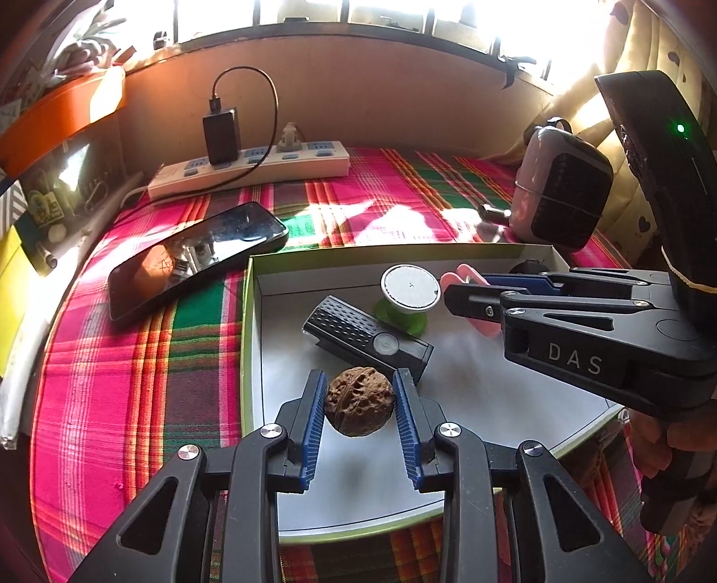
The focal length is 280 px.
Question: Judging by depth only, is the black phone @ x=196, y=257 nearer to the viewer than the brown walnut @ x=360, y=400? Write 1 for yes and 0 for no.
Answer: 0

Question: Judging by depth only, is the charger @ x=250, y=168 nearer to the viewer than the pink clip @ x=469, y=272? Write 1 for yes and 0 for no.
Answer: 0

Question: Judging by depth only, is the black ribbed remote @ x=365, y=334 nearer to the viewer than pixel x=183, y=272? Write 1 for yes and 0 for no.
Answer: 1

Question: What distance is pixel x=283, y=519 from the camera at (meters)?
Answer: 0.092 meters

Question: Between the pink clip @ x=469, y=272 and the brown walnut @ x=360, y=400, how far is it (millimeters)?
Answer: 104 millimeters

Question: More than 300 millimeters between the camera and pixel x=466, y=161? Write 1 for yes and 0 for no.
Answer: 1

